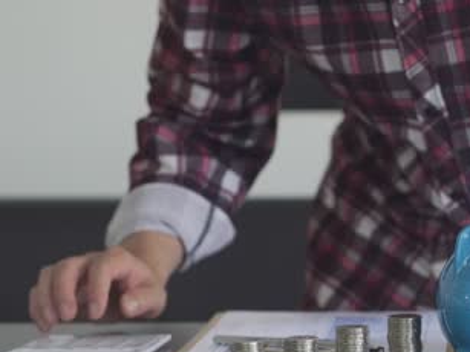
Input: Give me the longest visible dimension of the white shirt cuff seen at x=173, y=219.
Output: Somewhere around 0.1 meters.
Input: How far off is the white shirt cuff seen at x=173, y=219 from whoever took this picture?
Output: Close to 2.0 meters.
